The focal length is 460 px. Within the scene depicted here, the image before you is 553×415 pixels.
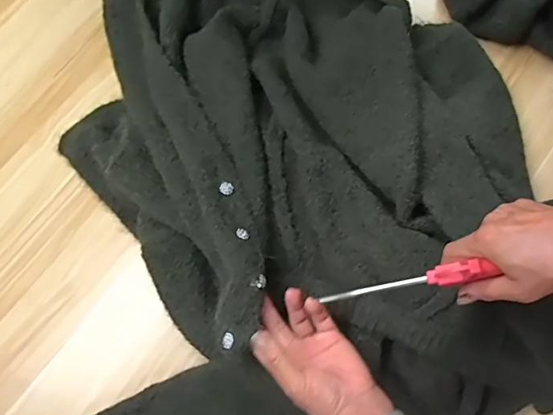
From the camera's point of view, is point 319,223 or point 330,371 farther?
point 319,223

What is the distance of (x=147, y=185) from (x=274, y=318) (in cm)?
22.0

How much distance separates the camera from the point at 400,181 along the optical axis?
481mm

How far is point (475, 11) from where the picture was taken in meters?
0.577

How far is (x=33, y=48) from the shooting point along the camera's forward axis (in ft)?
2.357

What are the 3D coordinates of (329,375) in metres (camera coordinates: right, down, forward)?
(0.053, 0.158, 0.431)

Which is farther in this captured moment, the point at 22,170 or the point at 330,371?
the point at 22,170

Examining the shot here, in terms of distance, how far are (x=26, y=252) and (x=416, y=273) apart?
0.491 metres

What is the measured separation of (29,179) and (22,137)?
5.7 centimetres

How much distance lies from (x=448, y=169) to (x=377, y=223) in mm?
102

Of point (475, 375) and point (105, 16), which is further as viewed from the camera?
point (105, 16)

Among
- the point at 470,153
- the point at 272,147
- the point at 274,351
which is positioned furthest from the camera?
the point at 272,147

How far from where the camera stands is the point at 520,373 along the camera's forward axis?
16.80 inches

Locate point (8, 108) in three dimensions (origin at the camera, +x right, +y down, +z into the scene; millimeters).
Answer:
(-346, -132, 677)

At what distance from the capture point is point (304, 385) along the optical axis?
0.421 m

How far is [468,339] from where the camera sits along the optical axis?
44.9 centimetres

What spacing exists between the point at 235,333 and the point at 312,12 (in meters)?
0.436

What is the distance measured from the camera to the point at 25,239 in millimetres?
650

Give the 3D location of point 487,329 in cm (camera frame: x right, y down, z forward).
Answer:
(21.7, 12.5, 44.2)

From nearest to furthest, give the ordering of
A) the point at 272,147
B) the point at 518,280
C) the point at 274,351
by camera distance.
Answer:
1. the point at 518,280
2. the point at 274,351
3. the point at 272,147

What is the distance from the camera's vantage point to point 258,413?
53.2cm

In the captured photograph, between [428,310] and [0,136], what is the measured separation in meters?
0.591

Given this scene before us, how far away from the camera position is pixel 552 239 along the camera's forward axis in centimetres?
31.8
